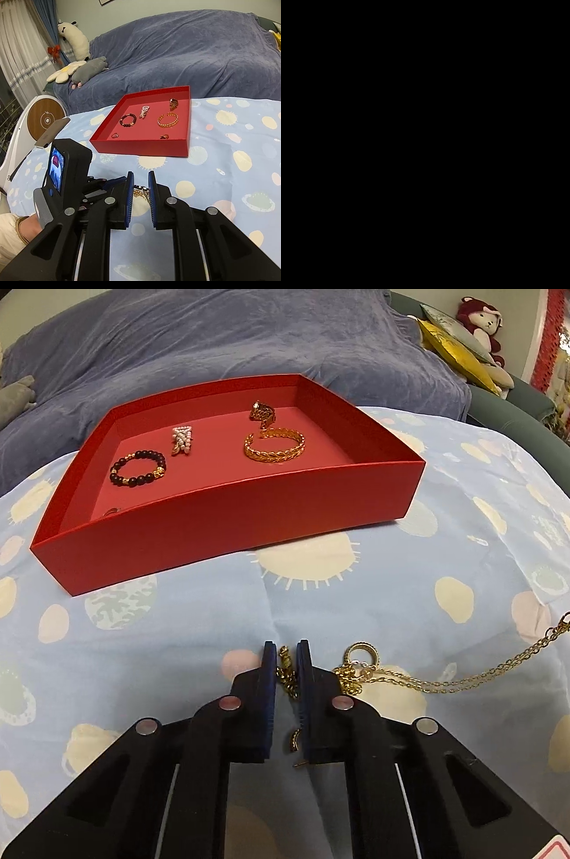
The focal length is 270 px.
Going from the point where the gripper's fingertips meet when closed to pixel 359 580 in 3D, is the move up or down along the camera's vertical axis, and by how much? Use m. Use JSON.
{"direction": "up", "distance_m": 0.036}

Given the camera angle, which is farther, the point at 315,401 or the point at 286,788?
the point at 315,401

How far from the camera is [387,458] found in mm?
177

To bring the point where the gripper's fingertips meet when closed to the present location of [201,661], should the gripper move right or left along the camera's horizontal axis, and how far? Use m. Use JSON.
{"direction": "left", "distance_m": 0.042}

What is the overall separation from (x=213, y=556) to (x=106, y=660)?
8.6 cm

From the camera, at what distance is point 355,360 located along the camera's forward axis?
0.657 metres

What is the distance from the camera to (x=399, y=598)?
0.147 metres

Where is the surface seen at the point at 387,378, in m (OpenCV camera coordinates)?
(0.331, -0.644, 0.674)

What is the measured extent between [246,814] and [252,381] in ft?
1.256

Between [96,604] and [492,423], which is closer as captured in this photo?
[96,604]

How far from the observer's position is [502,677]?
114mm

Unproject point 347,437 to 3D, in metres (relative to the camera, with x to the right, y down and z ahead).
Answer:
(0.057, -0.126, 0.224)

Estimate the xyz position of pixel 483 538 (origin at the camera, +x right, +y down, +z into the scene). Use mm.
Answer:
(164, -31, 182)

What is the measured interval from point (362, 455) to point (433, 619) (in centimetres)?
14.5

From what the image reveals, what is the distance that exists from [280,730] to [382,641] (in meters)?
0.068

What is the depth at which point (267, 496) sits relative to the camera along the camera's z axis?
5.21 inches

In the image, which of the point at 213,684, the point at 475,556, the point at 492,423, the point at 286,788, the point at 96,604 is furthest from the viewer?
the point at 492,423

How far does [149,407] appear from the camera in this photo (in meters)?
0.249

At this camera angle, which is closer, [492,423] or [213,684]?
[213,684]

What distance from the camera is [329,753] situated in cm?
6.5

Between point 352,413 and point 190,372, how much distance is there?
61.1 cm

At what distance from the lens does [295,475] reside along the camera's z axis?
0.127 metres

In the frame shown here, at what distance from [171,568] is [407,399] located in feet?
3.146

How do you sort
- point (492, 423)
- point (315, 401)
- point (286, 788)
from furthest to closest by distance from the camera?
point (492, 423), point (315, 401), point (286, 788)

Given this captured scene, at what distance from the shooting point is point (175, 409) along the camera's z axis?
263 mm

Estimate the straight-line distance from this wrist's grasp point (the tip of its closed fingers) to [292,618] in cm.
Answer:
1.9

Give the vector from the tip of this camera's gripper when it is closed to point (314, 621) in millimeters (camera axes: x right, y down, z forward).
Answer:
(13, -15, 7)
